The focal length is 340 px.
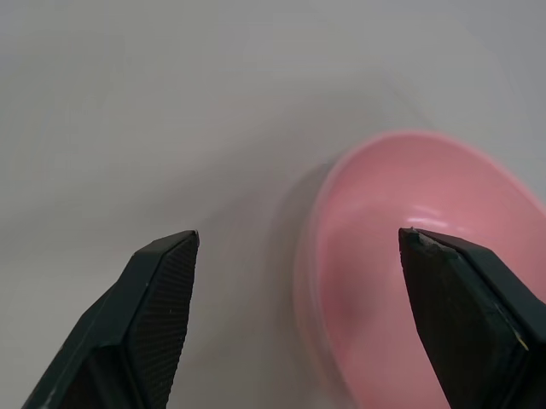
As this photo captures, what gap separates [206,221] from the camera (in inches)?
6.29

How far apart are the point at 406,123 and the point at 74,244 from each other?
0.22 meters

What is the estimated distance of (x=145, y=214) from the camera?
15.2 centimetres

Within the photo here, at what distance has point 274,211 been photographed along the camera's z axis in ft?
0.57

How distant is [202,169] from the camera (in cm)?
17.3

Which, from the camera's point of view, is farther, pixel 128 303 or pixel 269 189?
pixel 269 189

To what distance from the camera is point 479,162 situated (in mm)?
191

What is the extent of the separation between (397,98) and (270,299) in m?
0.18

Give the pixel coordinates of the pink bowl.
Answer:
(367, 247)

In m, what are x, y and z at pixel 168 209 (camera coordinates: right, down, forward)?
(-0.046, 0.002, 0.156)

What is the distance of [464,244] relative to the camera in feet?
0.26

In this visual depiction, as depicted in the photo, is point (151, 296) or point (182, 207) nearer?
point (151, 296)

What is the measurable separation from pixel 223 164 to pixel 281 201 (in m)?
0.04

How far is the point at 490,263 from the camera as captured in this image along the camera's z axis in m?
0.07

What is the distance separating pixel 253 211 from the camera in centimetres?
17.0

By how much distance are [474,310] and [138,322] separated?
64 millimetres

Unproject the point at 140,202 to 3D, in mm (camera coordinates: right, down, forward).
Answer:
(-58, -1, 154)
